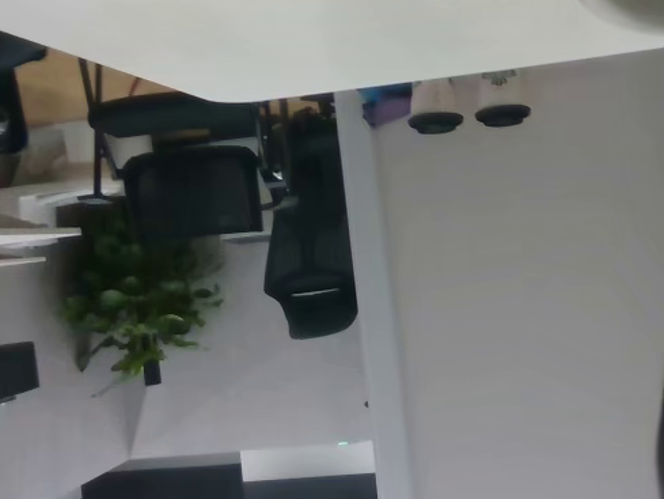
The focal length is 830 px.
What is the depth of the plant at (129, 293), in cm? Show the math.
True size: about 86.8 cm
Edges: (72, 280), (203, 311)
Apparent size = sqrt((203 - 72)^2 + (311 - 280)^2) = 135 px
Depth = focal length * true size / apparent size = 830 * 86.8 / 135 = 533.7 cm
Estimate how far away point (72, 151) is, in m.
4.433
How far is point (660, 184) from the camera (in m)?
1.510
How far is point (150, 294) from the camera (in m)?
5.410
